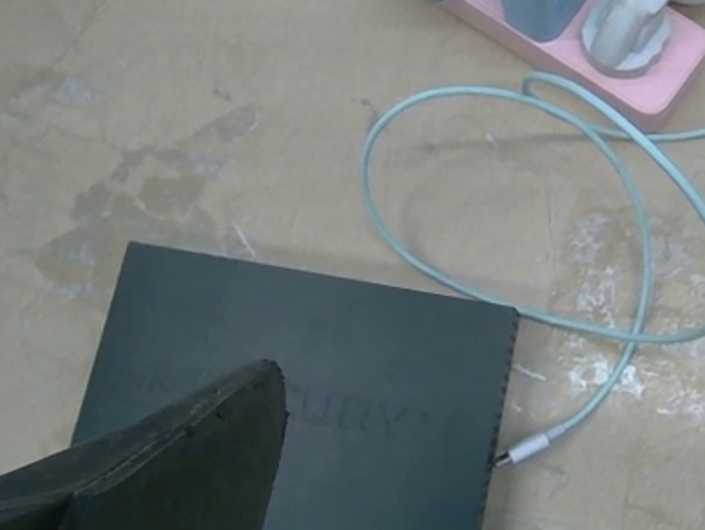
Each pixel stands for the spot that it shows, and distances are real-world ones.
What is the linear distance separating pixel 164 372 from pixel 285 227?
0.249ft

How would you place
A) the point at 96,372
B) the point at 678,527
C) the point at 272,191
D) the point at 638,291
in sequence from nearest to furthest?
the point at 678,527 → the point at 638,291 → the point at 96,372 → the point at 272,191

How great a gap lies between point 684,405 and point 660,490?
0.034 meters

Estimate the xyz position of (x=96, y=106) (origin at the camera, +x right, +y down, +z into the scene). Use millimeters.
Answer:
(-113, -72, 387)

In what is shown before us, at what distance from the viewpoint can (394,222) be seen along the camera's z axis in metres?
0.336

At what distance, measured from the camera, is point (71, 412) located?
0.358 m

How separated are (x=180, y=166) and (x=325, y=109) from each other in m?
0.069

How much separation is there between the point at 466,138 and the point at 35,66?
0.207 m

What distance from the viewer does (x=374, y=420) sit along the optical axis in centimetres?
29.8

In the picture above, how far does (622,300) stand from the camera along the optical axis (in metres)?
0.303

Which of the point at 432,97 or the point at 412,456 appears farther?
the point at 432,97

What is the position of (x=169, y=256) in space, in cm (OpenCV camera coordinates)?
(-7.0, -0.3, 33.2)

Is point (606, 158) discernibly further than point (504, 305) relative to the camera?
Yes

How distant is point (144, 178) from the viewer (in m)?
0.373

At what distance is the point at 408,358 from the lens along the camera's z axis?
0.979 feet

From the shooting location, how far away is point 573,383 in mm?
302

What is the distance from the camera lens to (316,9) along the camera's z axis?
36.7cm

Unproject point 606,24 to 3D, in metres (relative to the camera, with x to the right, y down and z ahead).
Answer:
(0.093, -0.089, 0.278)

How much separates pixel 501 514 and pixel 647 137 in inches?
6.40

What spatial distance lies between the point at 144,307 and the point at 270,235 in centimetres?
5.8

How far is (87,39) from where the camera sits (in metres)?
0.396

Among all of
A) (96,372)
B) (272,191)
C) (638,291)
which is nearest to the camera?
(638,291)

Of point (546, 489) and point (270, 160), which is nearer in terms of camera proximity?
point (546, 489)
